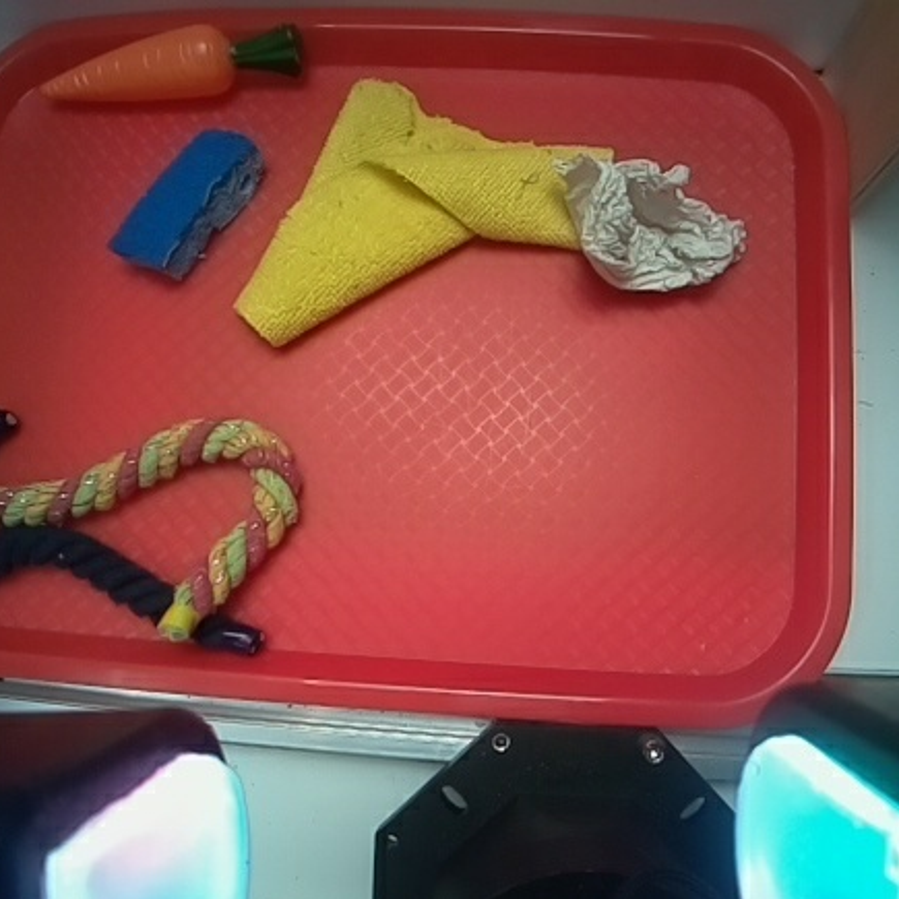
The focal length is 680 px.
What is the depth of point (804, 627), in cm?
28.1
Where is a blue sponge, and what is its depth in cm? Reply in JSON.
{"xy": [189, 201], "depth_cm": 28.7}
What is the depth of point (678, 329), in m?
0.298
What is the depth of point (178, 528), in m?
0.293
